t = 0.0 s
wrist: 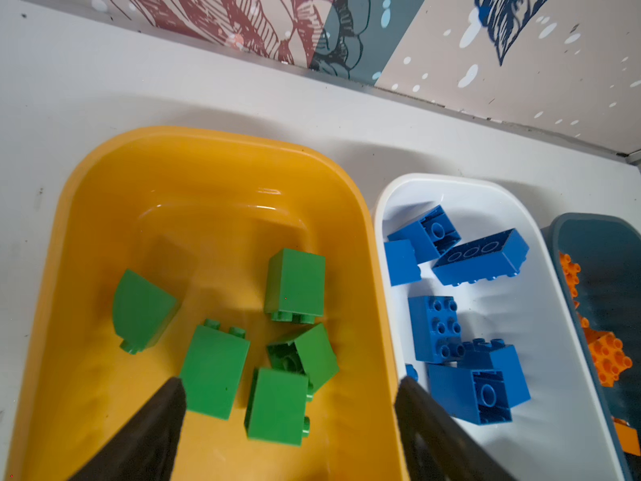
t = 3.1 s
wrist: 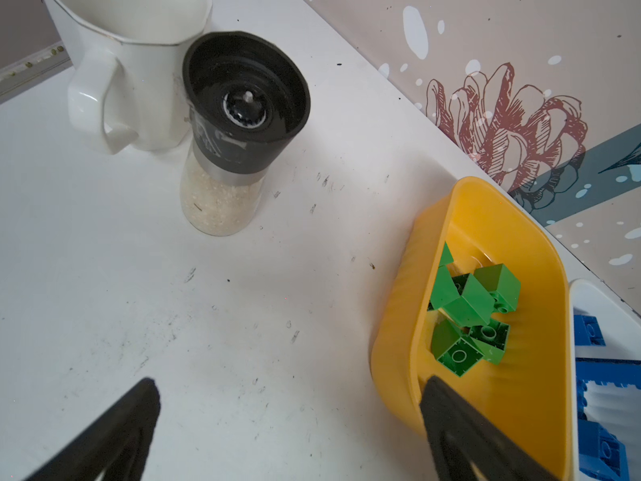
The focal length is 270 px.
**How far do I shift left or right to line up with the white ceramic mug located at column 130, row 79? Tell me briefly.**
About 8.7 cm to the left.

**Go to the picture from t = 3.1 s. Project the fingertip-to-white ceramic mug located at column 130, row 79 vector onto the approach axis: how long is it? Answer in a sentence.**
It's 11.2 cm.

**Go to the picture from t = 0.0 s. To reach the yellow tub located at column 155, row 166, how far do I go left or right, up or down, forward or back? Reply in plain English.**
About 7.7 cm to the left, 5.0 cm up and 9.9 cm forward.

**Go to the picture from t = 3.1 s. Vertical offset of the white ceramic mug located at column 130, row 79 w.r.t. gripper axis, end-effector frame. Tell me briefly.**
Target offset 9.2 cm up.

